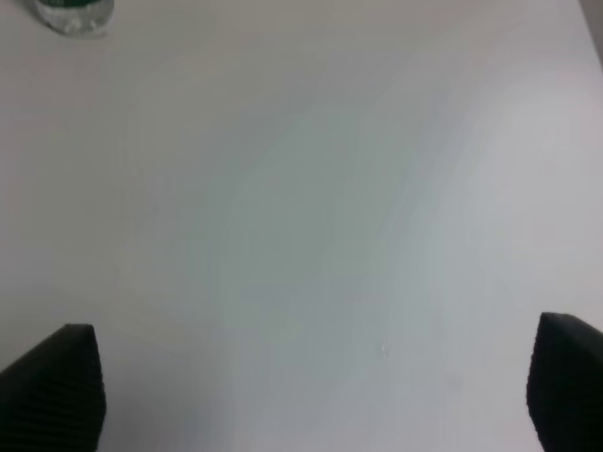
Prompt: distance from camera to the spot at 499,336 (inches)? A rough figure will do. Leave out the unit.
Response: 14

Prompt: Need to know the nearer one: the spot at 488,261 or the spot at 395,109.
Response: spot at 488,261

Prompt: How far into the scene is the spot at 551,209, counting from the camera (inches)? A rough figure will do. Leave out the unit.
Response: 16

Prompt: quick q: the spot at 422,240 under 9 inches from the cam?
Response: No

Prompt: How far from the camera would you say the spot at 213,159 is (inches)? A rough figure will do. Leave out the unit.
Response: 16

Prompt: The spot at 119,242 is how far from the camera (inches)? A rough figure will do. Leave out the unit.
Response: 15

